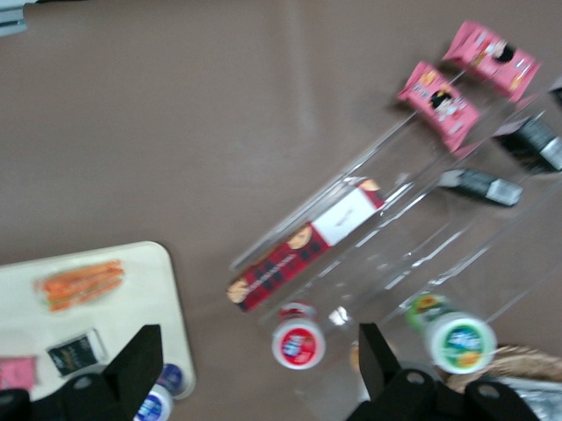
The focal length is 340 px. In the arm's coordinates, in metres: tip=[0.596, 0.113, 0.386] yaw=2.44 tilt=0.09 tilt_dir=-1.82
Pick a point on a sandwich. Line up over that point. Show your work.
Sandwich: at (80, 282)
Where the gripper would land: (287, 242)
Error right in the image: about -0.307 m
Error up in the image: about -0.061 m
Image right, in the arm's axes = (cos(yaw), sin(yaw)) = (cos(2.44), sin(2.44)) = (-0.764, 0.645)
Image up, in the arm's axes = (-sin(yaw), cos(yaw)) = (-0.645, -0.764)
Move = error right * image right + error up * image up = -0.307 * (-0.764, 0.645) + (-0.061) * (-0.645, -0.764) = (0.274, -0.151) m
New position = tip + move = (0.596, 0.113) + (0.274, -0.151) = (0.870, -0.038) m
Length of the move = sqrt(0.274^2 + (-0.151)^2) = 0.313 m
Lined up before moving (within 0.02 m)? 0.313 >= 0.02, so no
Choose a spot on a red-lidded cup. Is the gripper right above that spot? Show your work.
Red-lidded cup: at (299, 342)
Where the gripper would land: (287, 242)
Error right in the image: about 0.012 m
Error up in the image: about -0.106 m
Image right, in the arm's axes = (cos(yaw), sin(yaw)) = (cos(2.44), sin(2.44)) = (-0.764, 0.645)
Image up, in the arm's axes = (-sin(yaw), cos(yaw)) = (-0.645, -0.764)
Move = error right * image right + error up * image up = 0.012 * (-0.764, 0.645) + (-0.106) * (-0.645, -0.764) = (0.059, 0.089) m
New position = tip + move = (0.596, 0.113) + (0.059, 0.089) = (0.655, 0.202) m
Length of the move = sqrt(0.059^2 + 0.089^2) = 0.107 m
Lined up (within 0.02 m)? 0.107 >= 0.02, so no
